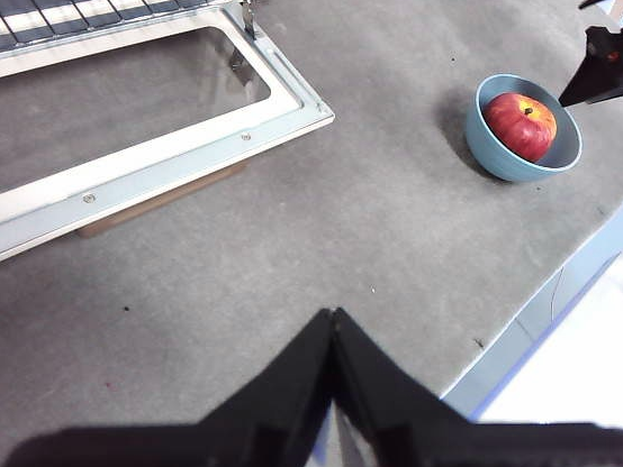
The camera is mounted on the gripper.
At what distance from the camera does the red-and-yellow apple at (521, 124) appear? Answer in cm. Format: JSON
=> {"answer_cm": 48.6}
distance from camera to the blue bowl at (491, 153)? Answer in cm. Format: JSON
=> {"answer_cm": 48.5}
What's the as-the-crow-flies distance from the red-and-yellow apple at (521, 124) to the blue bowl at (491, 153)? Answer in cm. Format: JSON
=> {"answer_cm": 4.1}
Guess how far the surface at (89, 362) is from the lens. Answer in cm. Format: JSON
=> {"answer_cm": 32.5}
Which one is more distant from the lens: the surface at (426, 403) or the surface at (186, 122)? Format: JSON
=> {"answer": "surface at (186, 122)"}
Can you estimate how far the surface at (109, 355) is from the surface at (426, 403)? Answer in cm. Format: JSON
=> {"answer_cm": 29.1}
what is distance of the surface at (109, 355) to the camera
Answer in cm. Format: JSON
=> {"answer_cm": 33.0}
